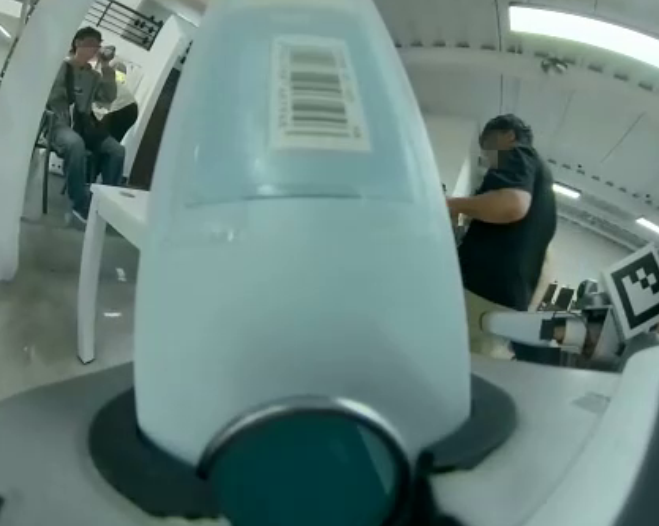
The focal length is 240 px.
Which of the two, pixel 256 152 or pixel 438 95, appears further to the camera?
pixel 438 95

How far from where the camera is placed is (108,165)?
3.629ft

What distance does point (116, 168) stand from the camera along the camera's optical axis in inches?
45.26

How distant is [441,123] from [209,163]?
3927mm

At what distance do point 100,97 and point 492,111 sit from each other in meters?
4.106

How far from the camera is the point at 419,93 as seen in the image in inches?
106.50

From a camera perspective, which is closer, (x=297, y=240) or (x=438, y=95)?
(x=297, y=240)

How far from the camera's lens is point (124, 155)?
3.833 feet

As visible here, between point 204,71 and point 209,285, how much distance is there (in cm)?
8.5

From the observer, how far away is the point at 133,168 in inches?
90.44

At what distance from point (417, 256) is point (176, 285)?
0.240 ft

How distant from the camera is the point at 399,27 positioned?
1.668 meters

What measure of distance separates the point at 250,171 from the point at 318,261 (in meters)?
0.036

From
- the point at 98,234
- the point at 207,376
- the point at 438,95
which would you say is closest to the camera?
the point at 207,376

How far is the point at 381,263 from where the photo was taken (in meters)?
0.071

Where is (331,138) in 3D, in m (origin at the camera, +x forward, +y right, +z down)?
(0.076, 0.001, -0.043)

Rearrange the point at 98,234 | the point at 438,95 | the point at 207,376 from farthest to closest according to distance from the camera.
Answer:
1. the point at 438,95
2. the point at 98,234
3. the point at 207,376

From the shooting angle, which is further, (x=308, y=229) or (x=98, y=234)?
(x=98, y=234)

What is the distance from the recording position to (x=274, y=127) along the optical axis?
7.2cm

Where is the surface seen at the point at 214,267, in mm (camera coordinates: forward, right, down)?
(62, -32, 2)

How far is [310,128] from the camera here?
75mm

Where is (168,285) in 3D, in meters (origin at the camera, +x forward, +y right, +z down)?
(0.060, -0.046, 0.008)
